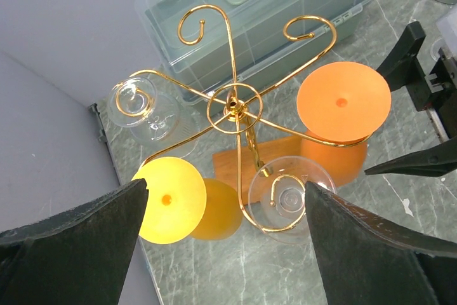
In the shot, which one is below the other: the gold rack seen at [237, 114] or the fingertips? the fingertips
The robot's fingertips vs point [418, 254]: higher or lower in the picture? higher
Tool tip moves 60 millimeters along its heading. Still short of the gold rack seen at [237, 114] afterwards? yes
